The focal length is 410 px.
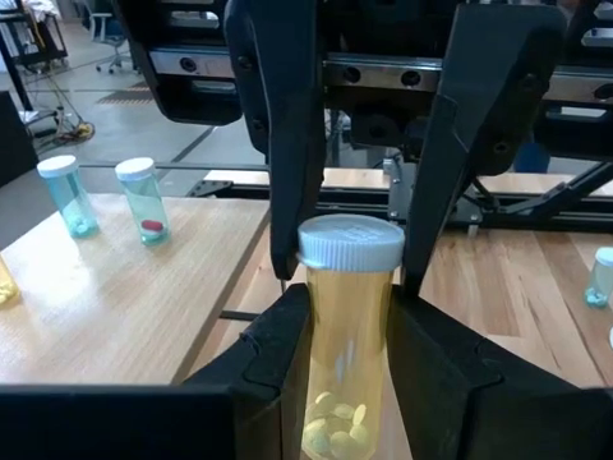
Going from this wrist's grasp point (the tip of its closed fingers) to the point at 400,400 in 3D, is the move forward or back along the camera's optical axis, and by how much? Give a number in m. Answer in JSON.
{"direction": "back", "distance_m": 0.019}

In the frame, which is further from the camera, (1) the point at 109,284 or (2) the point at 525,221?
(2) the point at 525,221

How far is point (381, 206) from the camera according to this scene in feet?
1.978

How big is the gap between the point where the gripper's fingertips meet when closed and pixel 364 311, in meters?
0.009

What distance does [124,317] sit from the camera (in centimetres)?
25.1

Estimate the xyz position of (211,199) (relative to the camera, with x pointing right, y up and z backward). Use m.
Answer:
(-0.085, 0.027, -0.373)

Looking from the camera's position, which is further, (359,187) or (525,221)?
(359,187)

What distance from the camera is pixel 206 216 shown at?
349 millimetres

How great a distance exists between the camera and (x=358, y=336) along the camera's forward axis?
101 mm

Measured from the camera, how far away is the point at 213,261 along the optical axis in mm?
294

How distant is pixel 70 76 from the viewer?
5.056 metres

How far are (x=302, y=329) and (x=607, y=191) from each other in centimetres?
70.1

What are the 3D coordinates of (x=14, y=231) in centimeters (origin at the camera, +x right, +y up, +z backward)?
(-158.9, -1.1, -227.4)

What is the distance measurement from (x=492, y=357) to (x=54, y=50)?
5.449 m

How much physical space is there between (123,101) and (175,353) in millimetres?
4850

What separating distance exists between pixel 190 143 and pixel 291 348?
339.8cm

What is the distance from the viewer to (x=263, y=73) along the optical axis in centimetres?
11.2

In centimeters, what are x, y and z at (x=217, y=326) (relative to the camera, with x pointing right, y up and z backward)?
(-9.4, -10.3, -44.2)

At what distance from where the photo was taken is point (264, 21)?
108 mm

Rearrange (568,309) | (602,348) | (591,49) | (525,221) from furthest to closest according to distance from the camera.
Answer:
(525,221)
(568,309)
(602,348)
(591,49)

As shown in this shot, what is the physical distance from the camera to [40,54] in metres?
4.186

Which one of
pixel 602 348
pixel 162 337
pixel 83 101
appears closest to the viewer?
pixel 162 337

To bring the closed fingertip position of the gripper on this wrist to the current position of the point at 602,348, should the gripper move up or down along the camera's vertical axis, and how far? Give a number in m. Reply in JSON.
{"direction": "down", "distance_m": 0.091}

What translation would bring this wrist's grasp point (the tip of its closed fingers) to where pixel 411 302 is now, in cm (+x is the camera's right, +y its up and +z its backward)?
(1.1, 0.4, 1.6)

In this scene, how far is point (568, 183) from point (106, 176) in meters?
2.939

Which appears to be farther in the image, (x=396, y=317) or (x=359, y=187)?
(x=359, y=187)

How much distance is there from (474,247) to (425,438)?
489 millimetres
